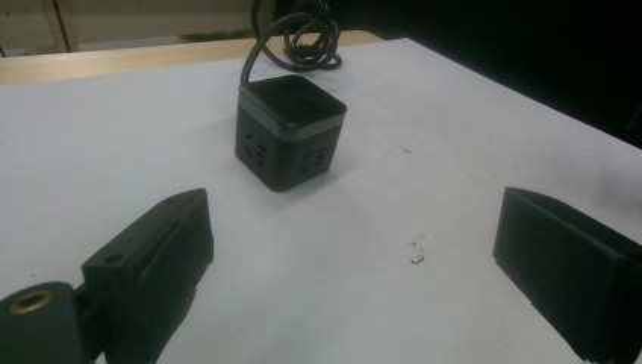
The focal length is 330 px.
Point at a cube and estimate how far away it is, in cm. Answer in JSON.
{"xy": [291, 132], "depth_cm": 20.4}
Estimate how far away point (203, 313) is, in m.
0.163
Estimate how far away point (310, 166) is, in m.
0.242
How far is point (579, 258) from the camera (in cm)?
6.9
